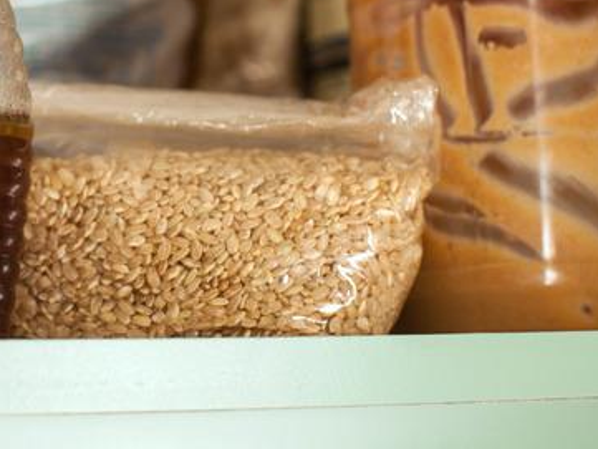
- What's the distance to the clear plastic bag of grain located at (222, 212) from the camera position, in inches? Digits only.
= 26.9
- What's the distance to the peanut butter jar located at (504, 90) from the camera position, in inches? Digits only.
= 28.5
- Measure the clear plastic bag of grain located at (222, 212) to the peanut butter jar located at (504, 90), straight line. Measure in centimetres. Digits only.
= 10.7
